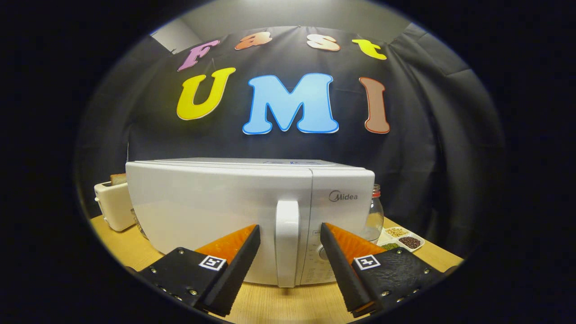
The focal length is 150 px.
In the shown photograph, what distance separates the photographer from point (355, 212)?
14.4 cm

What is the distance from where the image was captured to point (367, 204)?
0.144m

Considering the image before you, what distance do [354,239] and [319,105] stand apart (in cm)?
49.7

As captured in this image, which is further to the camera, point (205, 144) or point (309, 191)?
point (205, 144)

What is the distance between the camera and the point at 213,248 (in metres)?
0.087

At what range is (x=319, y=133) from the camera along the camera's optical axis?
1.600 feet

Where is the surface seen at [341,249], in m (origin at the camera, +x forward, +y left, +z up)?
(0.093, -0.039, -0.072)

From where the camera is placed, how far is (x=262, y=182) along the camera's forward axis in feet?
0.456

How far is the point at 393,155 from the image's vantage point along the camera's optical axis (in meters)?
0.511

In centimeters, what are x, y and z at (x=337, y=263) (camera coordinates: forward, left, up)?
(8.3, -3.3, -8.0)

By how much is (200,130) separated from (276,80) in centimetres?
37.6

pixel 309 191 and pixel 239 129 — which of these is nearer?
pixel 309 191

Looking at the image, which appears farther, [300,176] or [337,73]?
[337,73]

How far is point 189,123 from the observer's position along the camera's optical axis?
1.614ft

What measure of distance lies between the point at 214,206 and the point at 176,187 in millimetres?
61

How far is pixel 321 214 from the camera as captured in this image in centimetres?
14.4

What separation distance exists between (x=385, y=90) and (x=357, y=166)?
0.448 m

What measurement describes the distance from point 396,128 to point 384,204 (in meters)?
0.383

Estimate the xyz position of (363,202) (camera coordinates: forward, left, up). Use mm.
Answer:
(143, -78, -43)

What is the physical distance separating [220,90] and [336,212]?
650 millimetres

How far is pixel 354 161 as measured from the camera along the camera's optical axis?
1.668 ft
